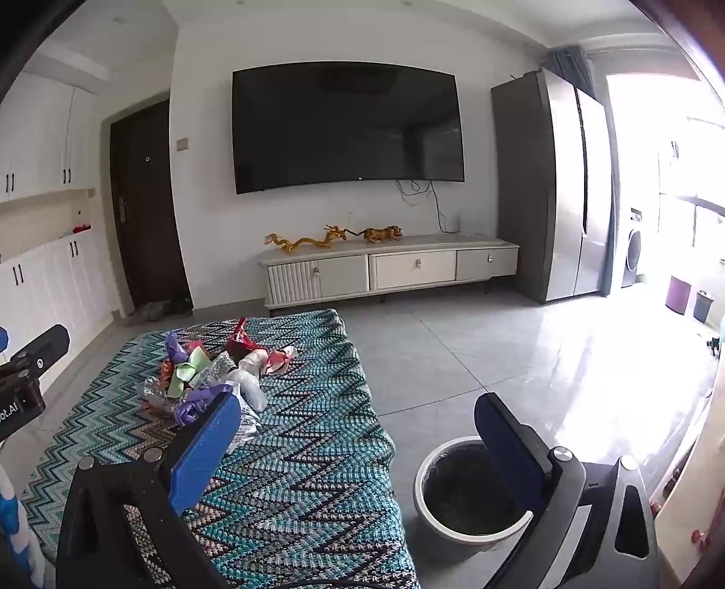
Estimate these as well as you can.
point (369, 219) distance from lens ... 1.81 m
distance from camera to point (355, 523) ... 0.20 m
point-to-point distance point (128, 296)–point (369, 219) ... 2.42 m
